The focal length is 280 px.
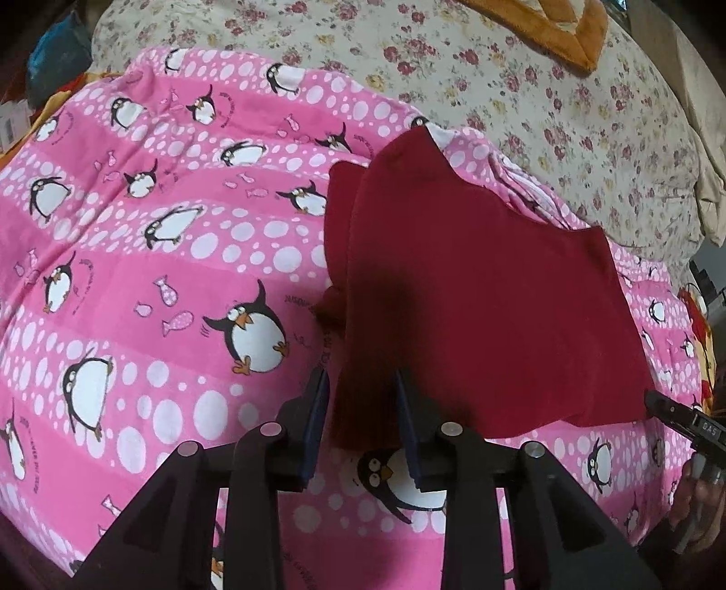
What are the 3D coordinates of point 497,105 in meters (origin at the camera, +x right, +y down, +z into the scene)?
(0.184, -0.272, 0.278)

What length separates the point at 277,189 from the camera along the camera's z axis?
23.0 cm

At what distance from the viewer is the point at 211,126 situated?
0.255 metres

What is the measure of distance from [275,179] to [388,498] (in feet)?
0.876

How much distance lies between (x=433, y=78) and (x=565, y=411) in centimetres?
38.1

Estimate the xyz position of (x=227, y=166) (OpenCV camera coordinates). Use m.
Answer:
(-0.145, -0.147, 0.246)

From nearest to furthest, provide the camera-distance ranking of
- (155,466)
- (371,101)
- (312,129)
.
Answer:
(155,466)
(371,101)
(312,129)

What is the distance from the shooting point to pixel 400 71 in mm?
259

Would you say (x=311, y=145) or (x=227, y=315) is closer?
(x=227, y=315)

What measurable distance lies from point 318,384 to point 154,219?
0.201 metres

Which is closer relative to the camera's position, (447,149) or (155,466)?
(155,466)

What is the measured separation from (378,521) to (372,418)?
0.056 meters

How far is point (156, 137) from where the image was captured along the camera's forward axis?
0.689ft

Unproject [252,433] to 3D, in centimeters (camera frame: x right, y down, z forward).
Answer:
(-3.3, 3.8, 7.2)

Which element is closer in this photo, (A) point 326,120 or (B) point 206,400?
(B) point 206,400

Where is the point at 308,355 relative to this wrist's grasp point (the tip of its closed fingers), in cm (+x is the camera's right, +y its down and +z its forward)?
(-2.9, -0.8, 1.6)

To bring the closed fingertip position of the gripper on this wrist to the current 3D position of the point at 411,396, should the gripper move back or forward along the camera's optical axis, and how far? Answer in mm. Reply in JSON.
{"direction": "back", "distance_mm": 37}

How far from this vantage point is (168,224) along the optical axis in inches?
6.81

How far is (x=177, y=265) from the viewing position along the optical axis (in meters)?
0.155

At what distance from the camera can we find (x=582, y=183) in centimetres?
31.2

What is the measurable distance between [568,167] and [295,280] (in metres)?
0.431

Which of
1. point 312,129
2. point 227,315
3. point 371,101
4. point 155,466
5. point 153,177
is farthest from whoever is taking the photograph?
point 312,129

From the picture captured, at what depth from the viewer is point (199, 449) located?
62 mm

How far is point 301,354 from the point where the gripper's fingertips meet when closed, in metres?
0.037

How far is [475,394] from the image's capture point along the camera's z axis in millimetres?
130

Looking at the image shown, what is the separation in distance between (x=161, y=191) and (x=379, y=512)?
31.1 cm

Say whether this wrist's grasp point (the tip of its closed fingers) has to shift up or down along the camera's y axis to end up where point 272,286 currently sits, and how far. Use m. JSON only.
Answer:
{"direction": "up", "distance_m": 0.046}
